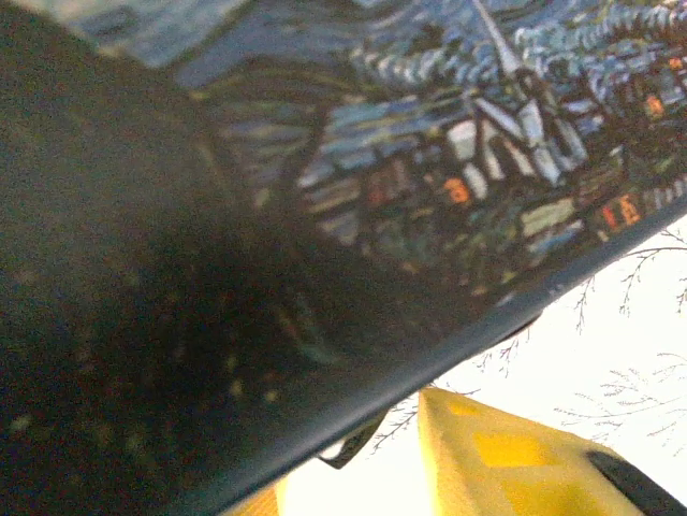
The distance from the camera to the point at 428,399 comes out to 8.3 centimetres.
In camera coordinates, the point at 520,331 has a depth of 13.6 centimetres.
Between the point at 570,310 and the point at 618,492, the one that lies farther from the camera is the point at 570,310.
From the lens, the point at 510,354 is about 13.3 centimetres away.
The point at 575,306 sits 14.6 centimetres from the camera.
